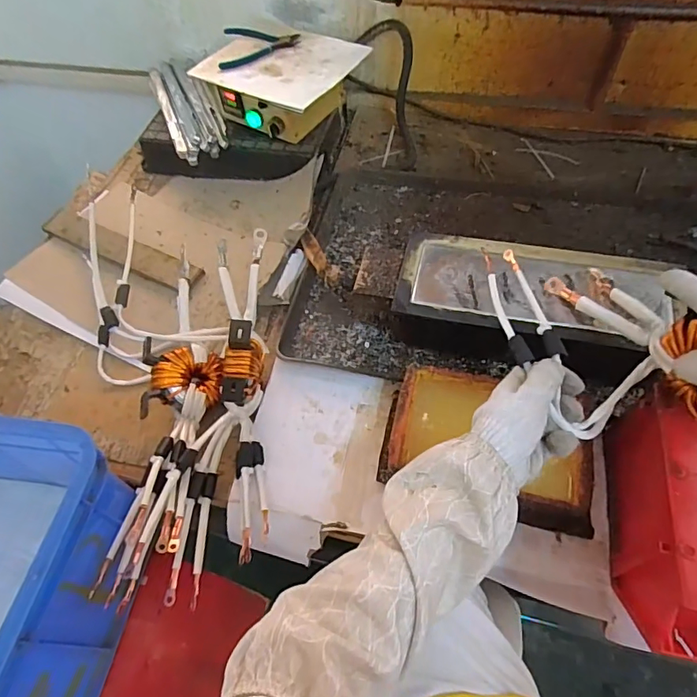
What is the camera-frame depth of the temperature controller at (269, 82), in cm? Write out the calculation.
Opposite edges: (192, 67), (341, 106)
Physical size across the view ≈ 27.0 cm
Apparent size = √((341 - 192)² + (106 - 67)²) = 154 px
Focal length ≈ 480 px
Depth = focal length × physical size / apparent size = 480 × 27.0 / 154 = 84.2 cm
